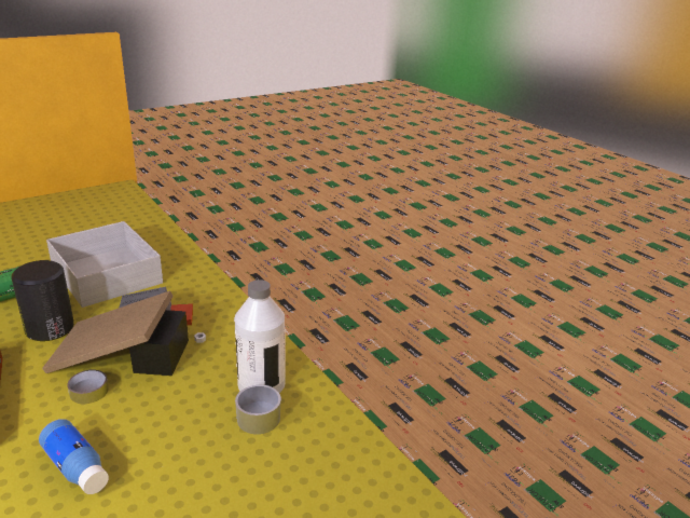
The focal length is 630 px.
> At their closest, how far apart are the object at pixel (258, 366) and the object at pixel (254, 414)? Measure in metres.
approximately 0.010 m
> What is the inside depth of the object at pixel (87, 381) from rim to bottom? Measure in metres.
approximately 0.014 m
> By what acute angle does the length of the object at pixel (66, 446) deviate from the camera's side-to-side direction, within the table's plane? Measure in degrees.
approximately 45 deg
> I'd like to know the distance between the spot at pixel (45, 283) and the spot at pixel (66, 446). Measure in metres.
approximately 0.297 m
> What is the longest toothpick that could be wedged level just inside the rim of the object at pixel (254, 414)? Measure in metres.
approximately 0.054 m
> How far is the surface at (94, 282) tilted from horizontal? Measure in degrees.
approximately 90 deg
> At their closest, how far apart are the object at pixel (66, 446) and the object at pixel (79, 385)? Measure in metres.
approximately 0.066 m
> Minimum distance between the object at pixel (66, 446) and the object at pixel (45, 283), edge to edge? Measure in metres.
approximately 0.233 m
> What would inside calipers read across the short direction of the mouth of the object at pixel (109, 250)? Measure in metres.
approximately 0.143 m
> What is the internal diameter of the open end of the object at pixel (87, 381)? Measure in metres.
approximately 0.047 m
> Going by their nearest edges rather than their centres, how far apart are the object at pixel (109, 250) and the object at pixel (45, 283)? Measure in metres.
approximately 0.035 m
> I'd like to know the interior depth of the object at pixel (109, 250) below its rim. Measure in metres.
approximately 0.056 m
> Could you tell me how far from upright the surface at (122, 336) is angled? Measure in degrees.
approximately 66 deg
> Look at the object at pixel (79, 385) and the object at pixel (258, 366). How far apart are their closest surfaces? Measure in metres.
approximately 0.183 m
